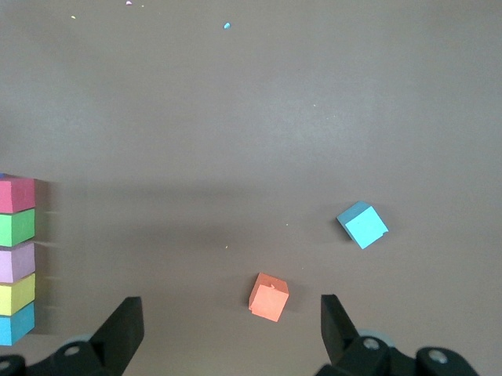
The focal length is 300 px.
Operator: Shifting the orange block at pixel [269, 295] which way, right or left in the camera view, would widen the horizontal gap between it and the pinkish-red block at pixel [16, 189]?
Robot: right
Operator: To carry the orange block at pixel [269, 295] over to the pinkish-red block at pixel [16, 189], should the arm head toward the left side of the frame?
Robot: yes
